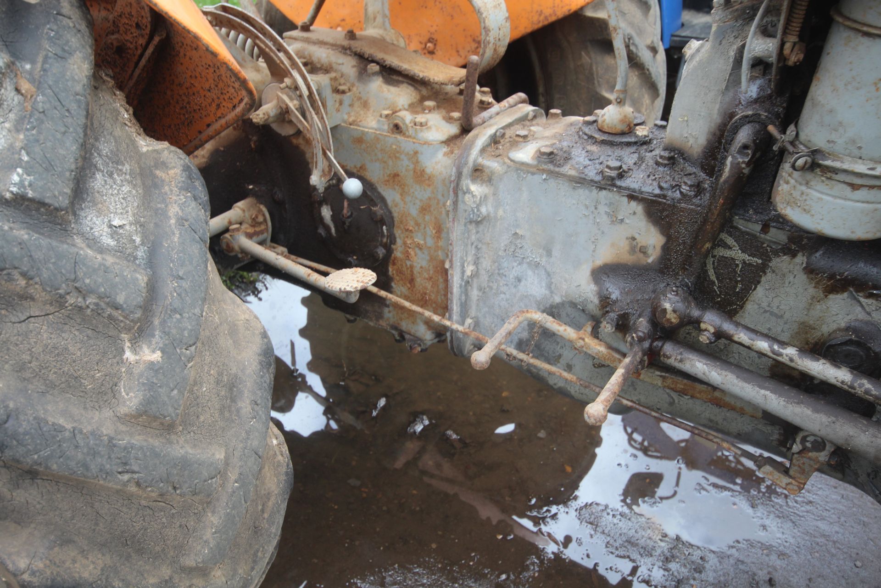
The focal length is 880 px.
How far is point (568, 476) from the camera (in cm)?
192.3
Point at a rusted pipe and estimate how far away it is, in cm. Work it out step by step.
Location: (290, 267)
Edges: (232, 238), (355, 301)
Span in the image = √((355 − 232)² + (301 − 238)²) = 138 px
Actual span ≈ 24.9 cm
Distance from the camera = focal length × actual span ÷ span in the image = 880 × 24.9 ÷ 138 = 158.8 cm
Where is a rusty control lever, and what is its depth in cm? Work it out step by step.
Location: (622, 371)
Edges: (591, 424), (650, 322)
Span in the image = √((650 − 591)² + (424 − 322)²) = 118 px
Actual span ≈ 17.0 cm
Distance from the camera = focal length × actual span ÷ span in the image = 880 × 17.0 ÷ 118 = 126.8 cm
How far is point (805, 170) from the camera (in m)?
1.109
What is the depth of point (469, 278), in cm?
151.3
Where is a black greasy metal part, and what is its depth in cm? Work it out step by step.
Location: (726, 189)
Edges: (689, 278), (758, 122)
Span in the image = √((758 − 689)² + (278 − 122)²) = 171 px
Actual span ≈ 23.3 cm
Distance from the camera = focal length × actual span ÷ span in the image = 880 × 23.3 ÷ 171 = 119.9 cm
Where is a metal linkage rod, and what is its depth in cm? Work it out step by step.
Location: (564, 374)
Edges: (289, 254), (786, 476)
Span in the image = √((786 − 289)² + (476 − 254)²) = 544 px
Actual span ≈ 84.2 cm
Distance from the camera = focal length × actual span ÷ span in the image = 880 × 84.2 ÷ 544 = 136.2 cm
